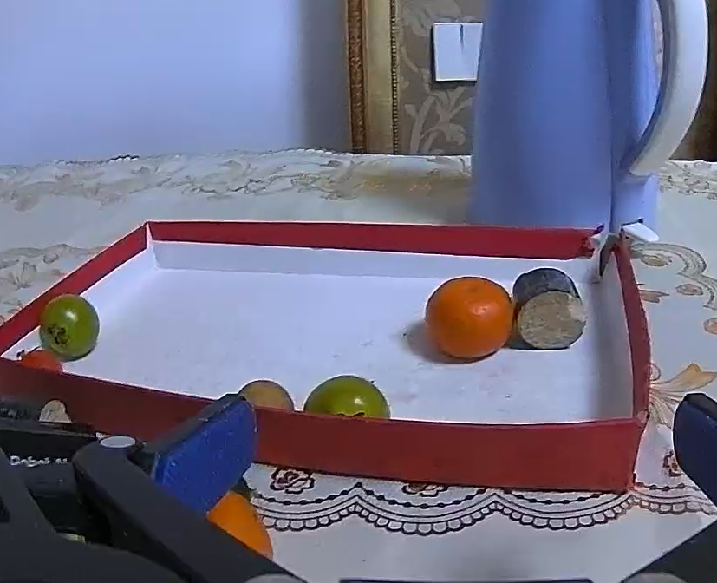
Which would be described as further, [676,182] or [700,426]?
[676,182]

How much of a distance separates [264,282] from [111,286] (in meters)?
0.103

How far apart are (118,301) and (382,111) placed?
63.6cm

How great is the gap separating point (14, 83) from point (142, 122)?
27.1cm

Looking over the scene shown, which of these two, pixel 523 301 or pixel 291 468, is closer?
pixel 291 468

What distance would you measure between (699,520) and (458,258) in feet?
0.750

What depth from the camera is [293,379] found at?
1.039 feet

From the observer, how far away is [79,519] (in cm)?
8.8

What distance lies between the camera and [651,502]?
21.6 cm

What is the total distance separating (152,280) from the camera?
437 mm

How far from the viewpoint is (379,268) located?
41.0cm

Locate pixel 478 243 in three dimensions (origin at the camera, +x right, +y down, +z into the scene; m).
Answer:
(0.073, -0.029, 0.392)

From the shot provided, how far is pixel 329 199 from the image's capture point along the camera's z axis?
1.891 feet

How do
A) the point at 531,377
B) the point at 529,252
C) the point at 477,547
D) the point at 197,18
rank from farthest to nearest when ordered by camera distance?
the point at 197,18 > the point at 529,252 > the point at 531,377 > the point at 477,547

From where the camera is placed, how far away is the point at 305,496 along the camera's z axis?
244 mm

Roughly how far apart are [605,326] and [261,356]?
182 mm

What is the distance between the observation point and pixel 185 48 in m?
1.002

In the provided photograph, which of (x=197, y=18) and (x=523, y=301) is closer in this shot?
(x=523, y=301)

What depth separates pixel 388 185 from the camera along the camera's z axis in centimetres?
61.0

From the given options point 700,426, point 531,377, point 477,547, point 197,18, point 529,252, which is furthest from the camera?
point 197,18

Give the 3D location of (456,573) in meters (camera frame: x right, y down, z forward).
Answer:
(0.030, 0.094, 0.201)

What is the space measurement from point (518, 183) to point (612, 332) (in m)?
0.160

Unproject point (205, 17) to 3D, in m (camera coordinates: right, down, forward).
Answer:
(-0.264, -0.440, 0.983)
